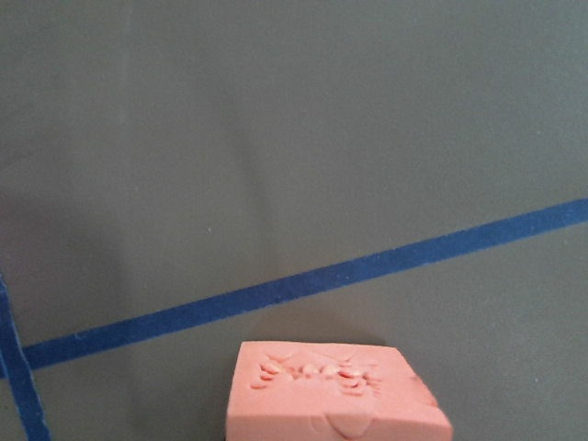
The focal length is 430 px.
camera depth of the point at [37, 169] ... 0.16 m
camera depth of the point at [104, 348] ... 0.17 m
camera depth of the point at [233, 41] ... 0.17 m
camera depth of the point at [241, 141] ... 0.17 m
camera depth of the point at [430, 107] ... 0.17 m
